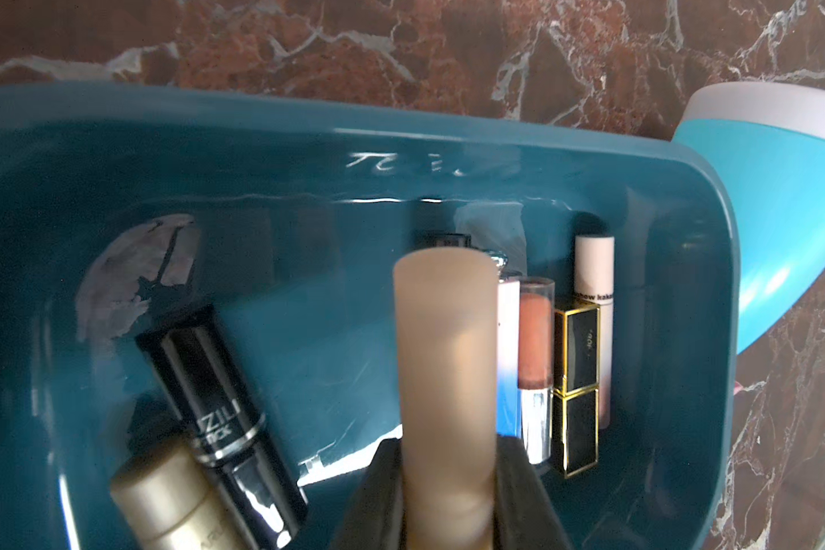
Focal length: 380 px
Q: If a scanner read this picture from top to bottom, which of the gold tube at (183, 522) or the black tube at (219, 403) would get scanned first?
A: The black tube
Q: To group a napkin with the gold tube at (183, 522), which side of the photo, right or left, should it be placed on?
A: Left
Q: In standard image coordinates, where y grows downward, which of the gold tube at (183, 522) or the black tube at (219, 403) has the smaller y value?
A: The black tube
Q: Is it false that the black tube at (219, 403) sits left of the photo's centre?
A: No
